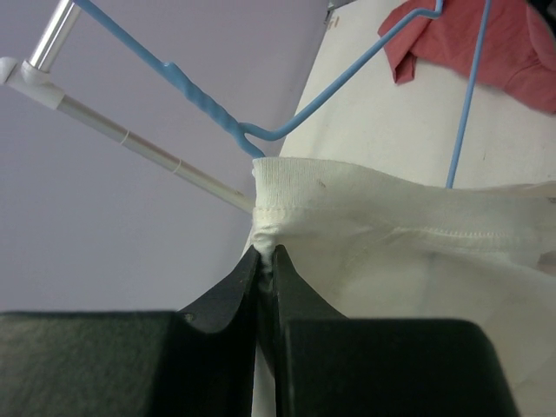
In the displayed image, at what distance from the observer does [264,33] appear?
74.9 cm

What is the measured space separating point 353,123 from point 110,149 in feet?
1.43

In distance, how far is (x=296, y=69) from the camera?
2.681 ft

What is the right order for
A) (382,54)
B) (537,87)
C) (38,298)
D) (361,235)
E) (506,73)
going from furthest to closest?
(382,54), (38,298), (506,73), (537,87), (361,235)

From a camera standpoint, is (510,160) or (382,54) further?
(382,54)

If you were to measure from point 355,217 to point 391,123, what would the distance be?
1.539ft

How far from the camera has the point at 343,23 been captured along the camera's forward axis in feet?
2.54

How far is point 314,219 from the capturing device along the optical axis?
0.470 feet

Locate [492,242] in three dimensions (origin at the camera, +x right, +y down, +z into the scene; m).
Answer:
(0.115, 0.017, 0.185)

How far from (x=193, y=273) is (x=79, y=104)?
1.319ft

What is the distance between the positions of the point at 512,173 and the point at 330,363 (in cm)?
47.4

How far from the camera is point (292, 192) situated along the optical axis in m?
0.14

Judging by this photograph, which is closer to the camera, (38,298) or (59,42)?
(59,42)

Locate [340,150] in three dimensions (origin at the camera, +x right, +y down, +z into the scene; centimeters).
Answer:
(10.8, -11.4, 63.7)

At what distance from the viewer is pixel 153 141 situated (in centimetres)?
62.2

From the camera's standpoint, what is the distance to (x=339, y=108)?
681mm

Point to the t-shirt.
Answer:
(391, 261)

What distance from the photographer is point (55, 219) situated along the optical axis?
21.06 inches
